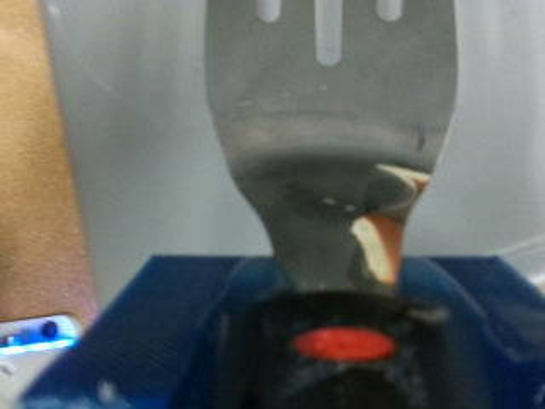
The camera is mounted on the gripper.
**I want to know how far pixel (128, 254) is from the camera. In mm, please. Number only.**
168

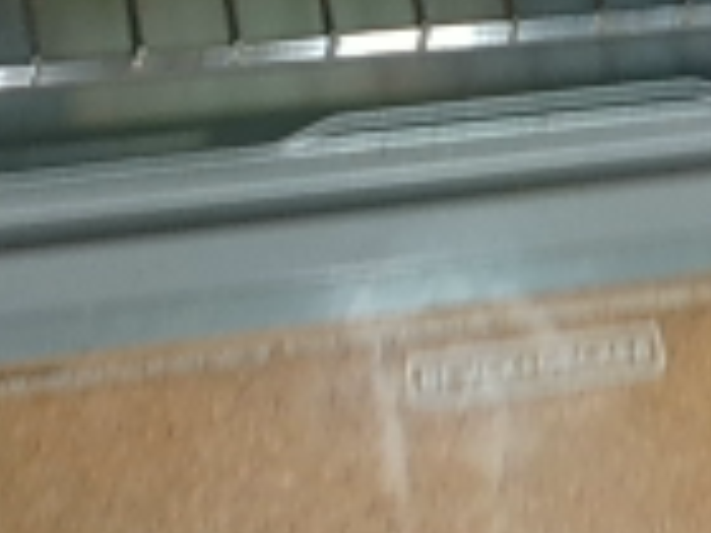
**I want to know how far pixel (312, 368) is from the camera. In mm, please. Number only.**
408

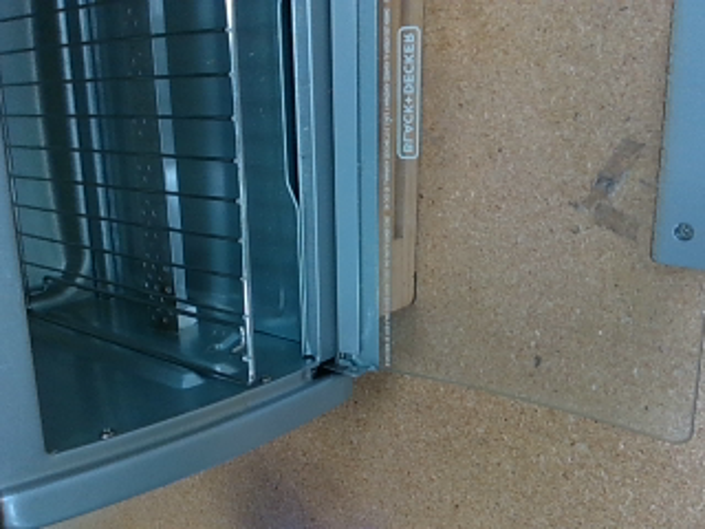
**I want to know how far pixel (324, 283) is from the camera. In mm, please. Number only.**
351

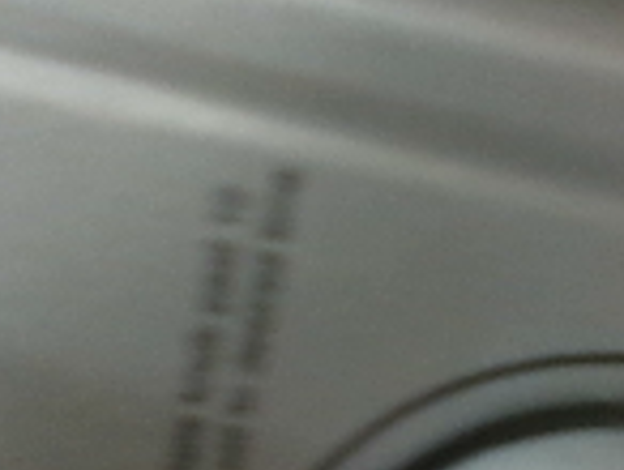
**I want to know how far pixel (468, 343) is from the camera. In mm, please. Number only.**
68

